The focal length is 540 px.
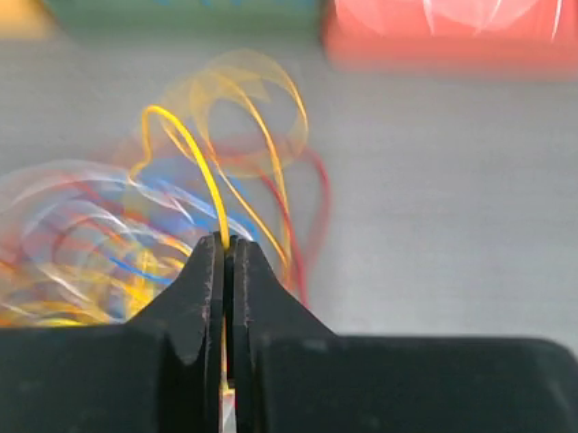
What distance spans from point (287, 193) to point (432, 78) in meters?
0.13

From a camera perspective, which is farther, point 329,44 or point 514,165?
point 514,165

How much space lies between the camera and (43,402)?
3.1cm

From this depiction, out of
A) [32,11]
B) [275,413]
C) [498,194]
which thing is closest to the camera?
[275,413]

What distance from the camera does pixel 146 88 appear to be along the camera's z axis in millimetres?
363

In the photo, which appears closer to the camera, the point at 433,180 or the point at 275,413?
the point at 275,413

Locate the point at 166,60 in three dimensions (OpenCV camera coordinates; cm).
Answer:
(-8.7, -11.0, 36.7)

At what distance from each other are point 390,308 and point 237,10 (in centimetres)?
23.2

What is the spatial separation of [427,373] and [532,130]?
38.7cm

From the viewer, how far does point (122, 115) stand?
1.177 ft

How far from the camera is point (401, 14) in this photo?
0.39 m

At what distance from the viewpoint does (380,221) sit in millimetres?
360

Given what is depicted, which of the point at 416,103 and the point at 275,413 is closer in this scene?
the point at 275,413

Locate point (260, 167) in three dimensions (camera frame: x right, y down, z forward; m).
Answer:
(-0.020, -0.033, 0.360)

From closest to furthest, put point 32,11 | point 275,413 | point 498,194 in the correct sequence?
point 275,413
point 32,11
point 498,194

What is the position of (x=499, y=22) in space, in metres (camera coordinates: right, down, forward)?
(0.151, -0.140, 0.391)

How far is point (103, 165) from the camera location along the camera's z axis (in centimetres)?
35.1

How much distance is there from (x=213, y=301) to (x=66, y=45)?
13.12 inches

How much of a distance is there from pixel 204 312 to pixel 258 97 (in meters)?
0.29

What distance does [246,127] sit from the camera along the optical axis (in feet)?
1.20

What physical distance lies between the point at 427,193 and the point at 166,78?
19.5 cm

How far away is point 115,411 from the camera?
0.104 feet

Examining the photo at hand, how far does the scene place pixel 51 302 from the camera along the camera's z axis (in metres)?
0.33
